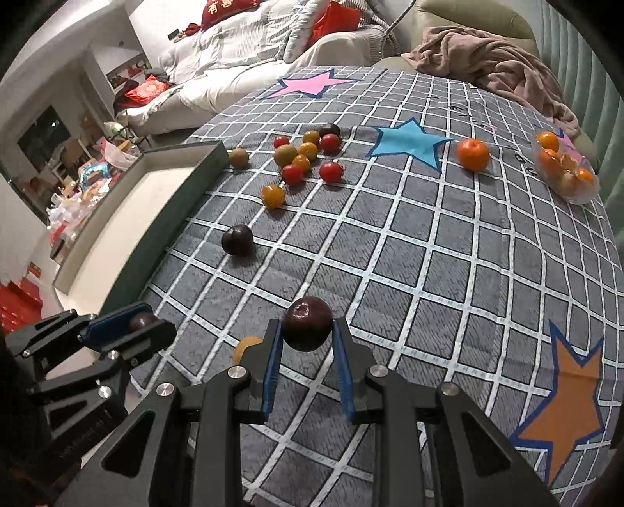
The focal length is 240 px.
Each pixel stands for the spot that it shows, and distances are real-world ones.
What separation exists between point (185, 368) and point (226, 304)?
0.205 feet

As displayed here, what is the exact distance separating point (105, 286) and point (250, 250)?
0.675 feet

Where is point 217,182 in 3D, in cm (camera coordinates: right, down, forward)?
(-11.0, -10.4, 27.2)

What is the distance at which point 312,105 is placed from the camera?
13.63 inches

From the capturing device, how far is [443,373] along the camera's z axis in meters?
0.123

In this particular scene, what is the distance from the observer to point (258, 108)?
1.281ft

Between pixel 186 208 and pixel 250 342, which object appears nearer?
pixel 250 342

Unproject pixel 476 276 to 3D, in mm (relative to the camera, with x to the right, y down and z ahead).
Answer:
(130, 8, 149)

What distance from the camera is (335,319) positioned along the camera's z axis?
0.380 ft

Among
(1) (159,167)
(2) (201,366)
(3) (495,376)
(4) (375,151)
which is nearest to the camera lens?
(3) (495,376)

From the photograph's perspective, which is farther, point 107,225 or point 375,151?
point 107,225

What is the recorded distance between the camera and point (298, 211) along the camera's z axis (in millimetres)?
217

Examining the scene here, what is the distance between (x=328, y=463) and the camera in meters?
0.110

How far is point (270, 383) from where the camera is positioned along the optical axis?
0.078 m

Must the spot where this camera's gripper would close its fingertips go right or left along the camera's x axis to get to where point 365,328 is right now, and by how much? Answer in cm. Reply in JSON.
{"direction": "right", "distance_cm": 3.8}

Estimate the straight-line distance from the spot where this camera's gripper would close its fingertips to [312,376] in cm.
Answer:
3.7

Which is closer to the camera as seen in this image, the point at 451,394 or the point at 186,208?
the point at 451,394

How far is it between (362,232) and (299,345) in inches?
4.47

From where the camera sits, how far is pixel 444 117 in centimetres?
26.7

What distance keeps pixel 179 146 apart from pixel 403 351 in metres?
0.388

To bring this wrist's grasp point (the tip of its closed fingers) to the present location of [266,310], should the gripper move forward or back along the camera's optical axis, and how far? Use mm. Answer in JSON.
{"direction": "forward", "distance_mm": 44}

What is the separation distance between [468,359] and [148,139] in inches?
127.73

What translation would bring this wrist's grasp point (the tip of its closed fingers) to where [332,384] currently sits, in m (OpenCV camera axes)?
(0.016, 0.038, 0.008)

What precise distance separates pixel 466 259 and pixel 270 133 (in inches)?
11.52

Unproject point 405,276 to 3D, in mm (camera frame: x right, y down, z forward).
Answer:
(73, 8, 164)

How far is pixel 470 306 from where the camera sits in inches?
5.51

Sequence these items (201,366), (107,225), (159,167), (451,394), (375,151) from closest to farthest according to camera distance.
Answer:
(451,394)
(201,366)
(375,151)
(107,225)
(159,167)
